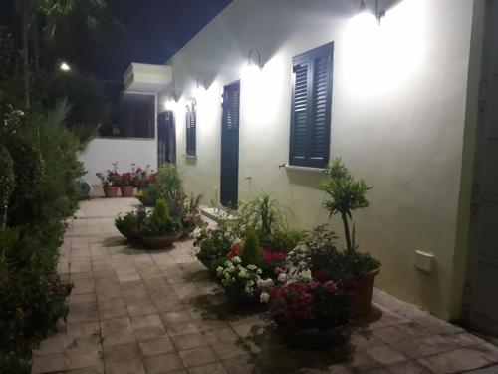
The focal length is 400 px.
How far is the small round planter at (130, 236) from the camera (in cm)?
571.5
